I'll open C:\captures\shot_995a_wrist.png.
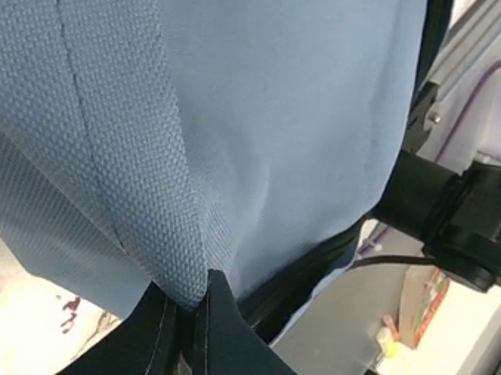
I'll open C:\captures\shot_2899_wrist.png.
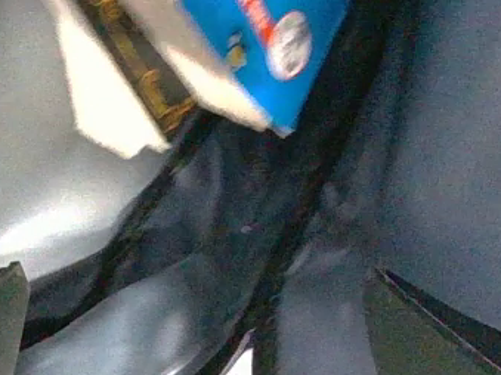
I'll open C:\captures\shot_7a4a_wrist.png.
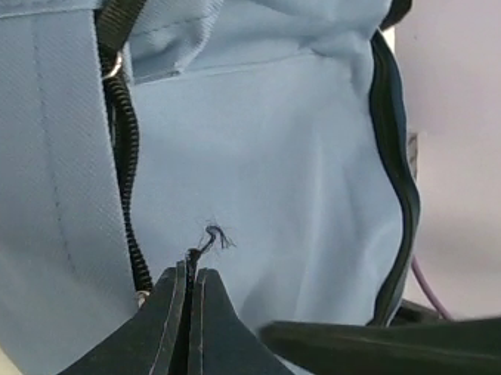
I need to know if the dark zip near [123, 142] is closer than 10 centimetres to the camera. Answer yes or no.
No
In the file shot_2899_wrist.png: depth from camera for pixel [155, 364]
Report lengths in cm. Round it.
22 centimetres
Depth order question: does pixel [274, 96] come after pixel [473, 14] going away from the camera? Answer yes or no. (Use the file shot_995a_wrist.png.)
No
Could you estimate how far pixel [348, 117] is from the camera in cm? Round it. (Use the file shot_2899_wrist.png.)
27 centimetres
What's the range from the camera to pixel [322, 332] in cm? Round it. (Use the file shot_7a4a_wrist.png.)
20 centimetres
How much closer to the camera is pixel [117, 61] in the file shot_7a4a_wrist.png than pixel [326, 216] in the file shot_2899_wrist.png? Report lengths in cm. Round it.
10 centimetres
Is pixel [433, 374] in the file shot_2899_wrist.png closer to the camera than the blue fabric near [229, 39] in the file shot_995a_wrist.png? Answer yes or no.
Yes
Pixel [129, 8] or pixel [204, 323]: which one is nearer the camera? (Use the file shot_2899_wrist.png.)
Pixel [129, 8]
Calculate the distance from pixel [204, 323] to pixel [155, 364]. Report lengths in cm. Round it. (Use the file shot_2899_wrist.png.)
3 centimetres
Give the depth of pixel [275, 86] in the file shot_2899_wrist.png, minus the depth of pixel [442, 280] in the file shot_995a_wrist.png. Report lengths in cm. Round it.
-68 centimetres
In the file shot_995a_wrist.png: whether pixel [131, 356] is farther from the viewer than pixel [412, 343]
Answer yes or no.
No
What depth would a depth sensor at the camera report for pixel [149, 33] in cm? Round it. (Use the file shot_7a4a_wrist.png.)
21 centimetres
